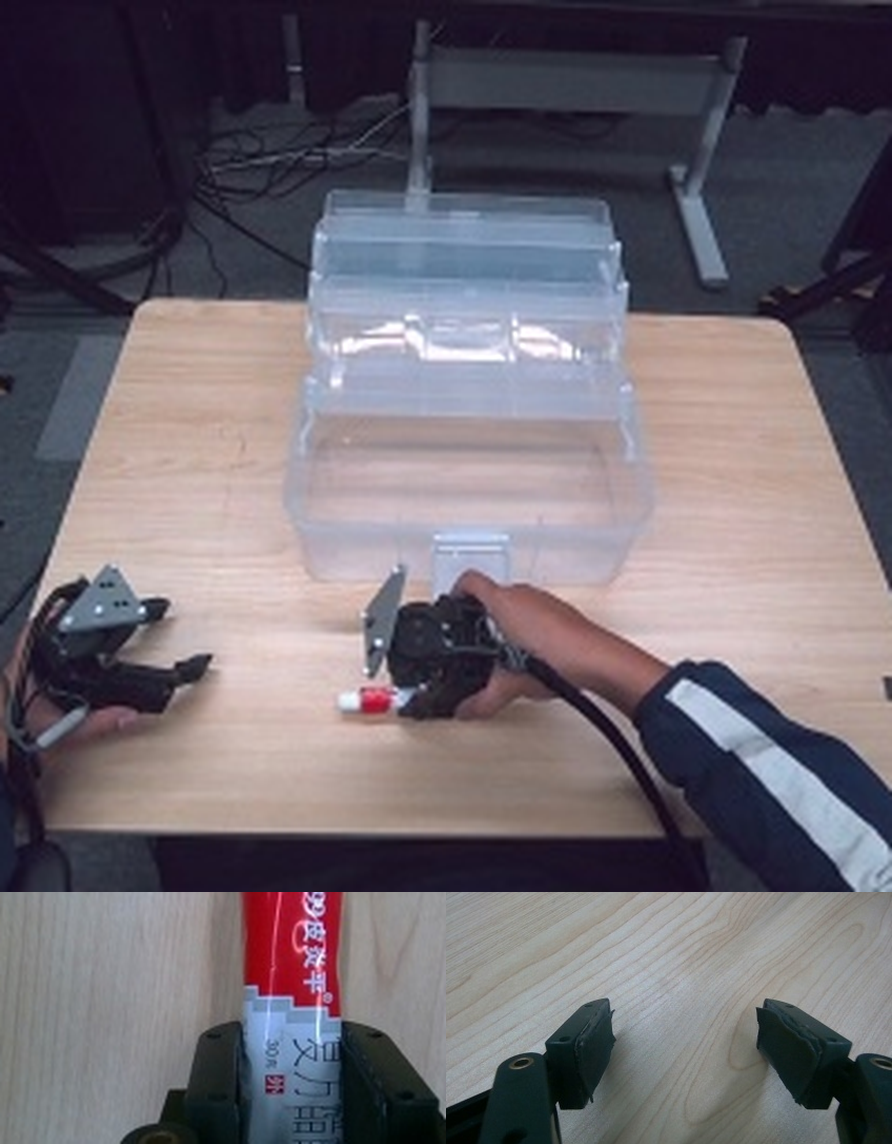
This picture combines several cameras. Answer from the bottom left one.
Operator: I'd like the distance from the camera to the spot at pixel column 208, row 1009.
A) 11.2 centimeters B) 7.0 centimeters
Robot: A
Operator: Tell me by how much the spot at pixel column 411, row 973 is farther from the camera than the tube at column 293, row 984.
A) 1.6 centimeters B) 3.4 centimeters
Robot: B
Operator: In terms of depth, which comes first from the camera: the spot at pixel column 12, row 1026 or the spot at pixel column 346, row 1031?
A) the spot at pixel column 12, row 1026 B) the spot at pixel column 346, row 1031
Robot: B
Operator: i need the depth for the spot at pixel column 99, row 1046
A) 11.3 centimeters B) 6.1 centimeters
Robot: A
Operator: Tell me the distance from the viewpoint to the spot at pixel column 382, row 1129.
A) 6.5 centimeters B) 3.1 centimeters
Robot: A
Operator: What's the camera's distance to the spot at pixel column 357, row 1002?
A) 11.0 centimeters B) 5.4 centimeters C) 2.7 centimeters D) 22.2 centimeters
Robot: A
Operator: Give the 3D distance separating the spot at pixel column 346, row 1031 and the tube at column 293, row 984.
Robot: 1.3 centimeters
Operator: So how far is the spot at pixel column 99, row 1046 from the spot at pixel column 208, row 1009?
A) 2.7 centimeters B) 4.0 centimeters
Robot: A
